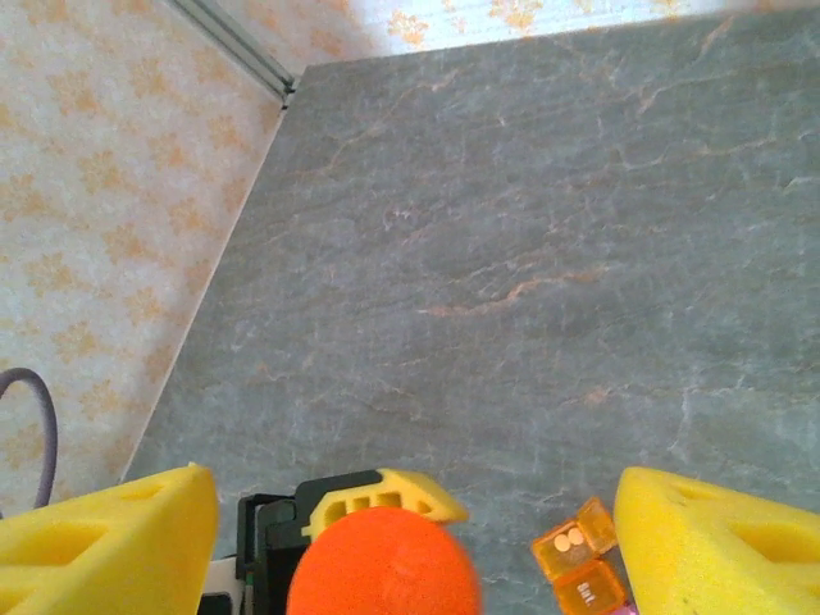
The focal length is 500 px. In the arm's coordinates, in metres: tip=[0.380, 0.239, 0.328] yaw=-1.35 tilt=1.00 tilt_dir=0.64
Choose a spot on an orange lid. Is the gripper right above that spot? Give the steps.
Orange lid: pixel (386, 560)
Going straight down, the gripper lands at: (662, 517)
Offset right in the picture ≈ -0.034 m
Offset up in the picture ≈ -0.014 m
Picture right, in the arm's axes = (cos(yaw), sin(yaw)) = (cos(-1.35), sin(-1.35)) = (0.219, -0.976)
Picture up, in the arm's axes = (-sin(yaw), cos(yaw)) = (0.976, 0.219)
Move = offset right * picture right + offset up * picture up = -0.034 * (0.219, -0.976) + (-0.014) * (0.976, 0.219) = (-0.021, 0.030) m
Goal = tip + move = (0.380, 0.239) + (-0.021, 0.030) = (0.359, 0.269) m
Distance to move = sqrt((-0.021)^2 + 0.030^2) = 0.037 m
Lined up (within 0.02 m)? 0.037 >= 0.02, so no
